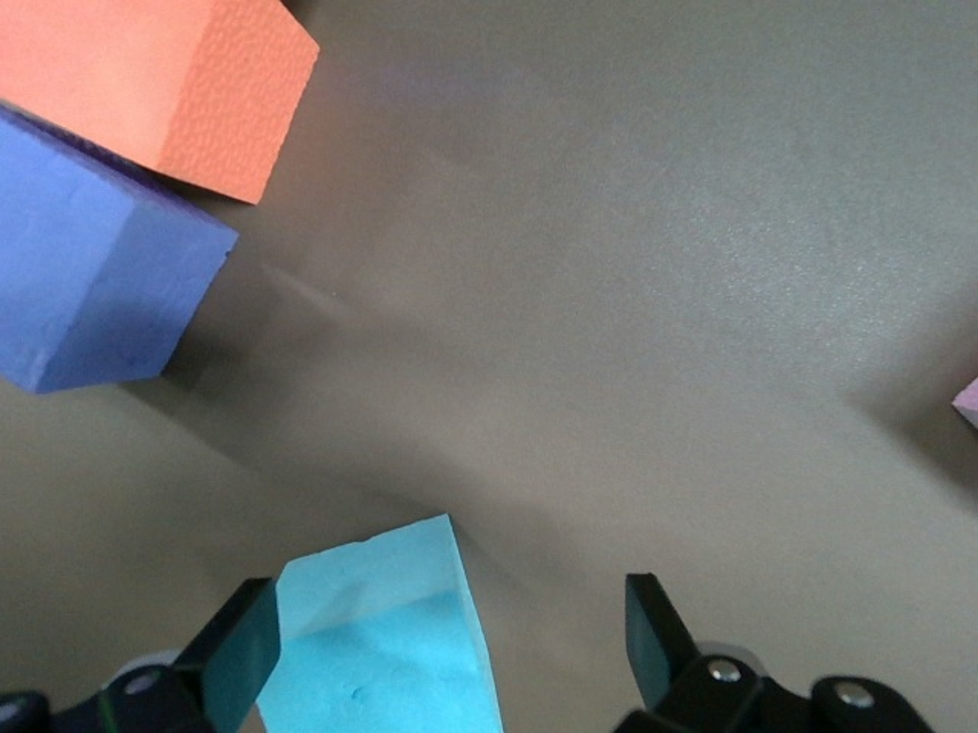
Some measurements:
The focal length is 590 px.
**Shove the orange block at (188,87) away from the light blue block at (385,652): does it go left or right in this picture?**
Left.

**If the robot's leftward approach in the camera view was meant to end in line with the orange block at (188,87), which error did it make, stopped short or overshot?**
Stopped short.

